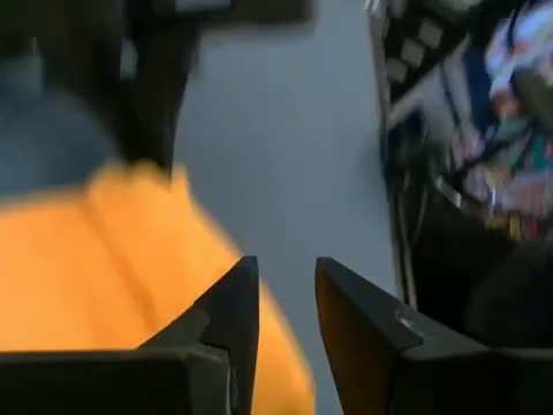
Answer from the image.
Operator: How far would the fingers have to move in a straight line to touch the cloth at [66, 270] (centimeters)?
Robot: 11.9
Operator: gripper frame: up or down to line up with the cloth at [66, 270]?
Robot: down
